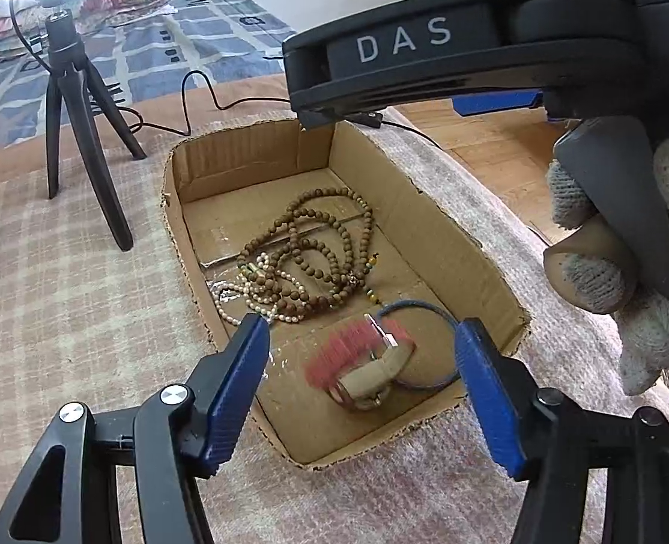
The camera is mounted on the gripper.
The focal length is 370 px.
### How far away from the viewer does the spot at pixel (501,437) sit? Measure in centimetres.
7.0

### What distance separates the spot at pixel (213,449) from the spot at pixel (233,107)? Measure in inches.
18.0

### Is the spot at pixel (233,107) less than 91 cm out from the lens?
yes

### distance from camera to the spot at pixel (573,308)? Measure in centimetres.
29.4

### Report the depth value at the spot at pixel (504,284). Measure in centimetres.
22.3

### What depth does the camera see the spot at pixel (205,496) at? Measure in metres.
0.180

